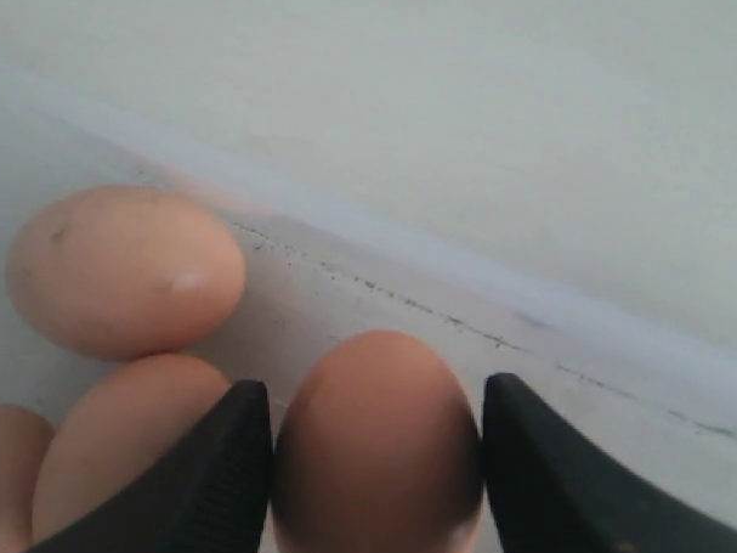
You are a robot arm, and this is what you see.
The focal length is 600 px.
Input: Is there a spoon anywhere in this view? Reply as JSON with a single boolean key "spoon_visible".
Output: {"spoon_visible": false}
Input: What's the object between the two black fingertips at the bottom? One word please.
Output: egg
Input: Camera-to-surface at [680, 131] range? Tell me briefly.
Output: The surface at [680, 131] sits about 6.2 in away.
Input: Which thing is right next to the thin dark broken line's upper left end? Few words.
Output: a brown egg
